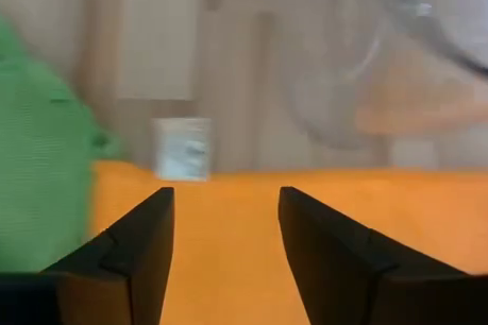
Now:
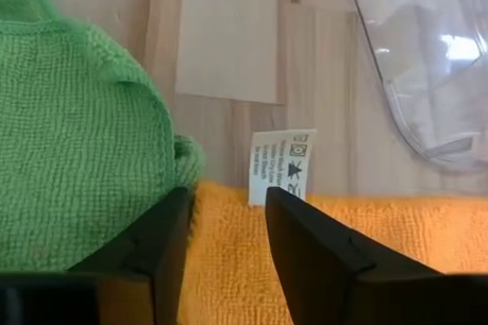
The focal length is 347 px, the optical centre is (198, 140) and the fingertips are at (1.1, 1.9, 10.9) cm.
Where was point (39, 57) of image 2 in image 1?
[7, 87]
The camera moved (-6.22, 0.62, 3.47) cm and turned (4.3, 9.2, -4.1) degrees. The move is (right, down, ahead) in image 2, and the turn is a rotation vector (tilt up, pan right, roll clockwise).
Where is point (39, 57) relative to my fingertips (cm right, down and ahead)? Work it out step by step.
In image 1: (7, 87)
Lens distortion: small
With the camera's turn undone = (7, 87) rotated by (-4.3, -9.2, 4.1) degrees = (-67, 92)
Parallax in x = -67 − 39 = -106 px
Pixels from centre = -67 − 198 = -265 px
Depth = (focal length × move right − pixels from centre × move ahead) ÷ parallax = (347 × (-6.22) − (-265) × 3.47) ÷ (-106) = (-2158.34 − (-919.55)) ÷ (-106) = -1238.79 ÷ (-106) = 11.7 cm
Right of the camera = (x − centre x) × depth ÷ focal length = (39 − 198) × 11.7 ÷ 347 = -5.4 cm
Down from the camera = (y − centre y) × depth ÷ focal length = (57 − 140) × 11.7 ÷ 347 = -2.8 cm
From the fingertips = (right, down, depth) − fingertips = (-5.4, -2.8, 11.7) − (1.1, 1.9, 10.9) = (-6.5, -4.7, 0.8) cm
Would closing now pinch that exact spot? no
